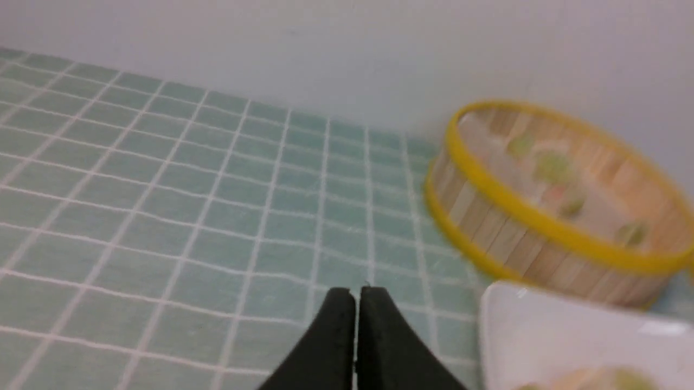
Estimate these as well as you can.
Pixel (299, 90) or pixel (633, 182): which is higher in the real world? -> Pixel (633, 182) is higher.
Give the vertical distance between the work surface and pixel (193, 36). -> It's 60mm up.
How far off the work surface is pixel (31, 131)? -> Its height is 0mm.
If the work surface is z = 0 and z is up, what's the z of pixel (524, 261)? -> Its height is 28mm.
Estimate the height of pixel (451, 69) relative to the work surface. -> Its height is 99mm.
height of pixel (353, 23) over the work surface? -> Its height is 120mm.
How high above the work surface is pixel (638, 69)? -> It's 158mm up.
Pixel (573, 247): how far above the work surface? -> It's 59mm up.
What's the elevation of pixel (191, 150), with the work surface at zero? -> Its height is 0mm.
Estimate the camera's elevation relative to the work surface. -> The camera is at 254mm.
